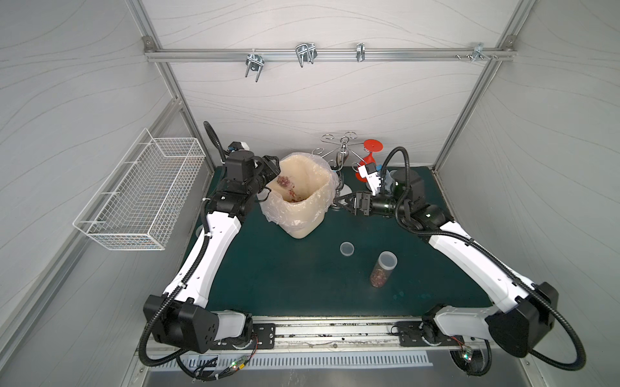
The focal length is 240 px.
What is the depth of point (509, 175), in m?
0.819
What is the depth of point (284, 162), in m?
0.901
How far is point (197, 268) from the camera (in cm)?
42.8
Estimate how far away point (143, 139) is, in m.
0.769
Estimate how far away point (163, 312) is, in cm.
42.3
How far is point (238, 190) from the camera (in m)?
0.560
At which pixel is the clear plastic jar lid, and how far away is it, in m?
(346, 249), 0.947 m
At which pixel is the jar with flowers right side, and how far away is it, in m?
(387, 260), 0.741 m
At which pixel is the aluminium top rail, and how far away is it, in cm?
(300, 55), 77.7 cm
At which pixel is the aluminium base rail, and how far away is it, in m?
(396, 334), 0.751 m
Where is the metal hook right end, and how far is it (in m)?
(478, 49), 0.780 m
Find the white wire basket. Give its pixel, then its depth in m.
(140, 204), 0.699 m
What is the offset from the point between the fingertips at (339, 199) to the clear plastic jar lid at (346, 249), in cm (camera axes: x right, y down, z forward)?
5.5, 20.9, 24.8
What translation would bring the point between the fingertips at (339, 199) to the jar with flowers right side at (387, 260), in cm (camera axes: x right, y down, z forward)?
15.6, 19.3, 4.2
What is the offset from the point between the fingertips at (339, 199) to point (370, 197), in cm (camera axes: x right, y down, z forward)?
7.6, -0.9, -7.5
